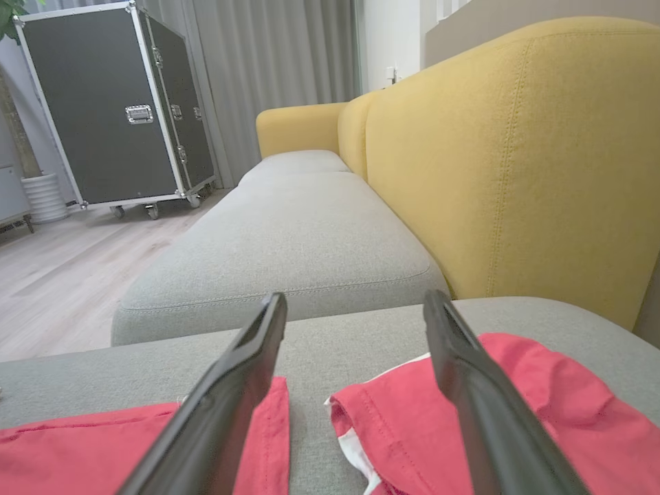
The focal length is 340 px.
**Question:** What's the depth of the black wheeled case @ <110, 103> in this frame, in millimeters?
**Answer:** 2257 mm.

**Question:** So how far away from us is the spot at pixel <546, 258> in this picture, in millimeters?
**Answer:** 467 mm.

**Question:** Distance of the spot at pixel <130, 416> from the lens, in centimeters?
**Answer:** 23.4 cm.

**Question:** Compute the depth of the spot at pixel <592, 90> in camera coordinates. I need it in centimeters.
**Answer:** 39.7 cm.

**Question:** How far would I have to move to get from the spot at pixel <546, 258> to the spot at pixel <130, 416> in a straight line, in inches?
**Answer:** 20.4 in.

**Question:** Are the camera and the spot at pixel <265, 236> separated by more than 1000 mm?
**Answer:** No.

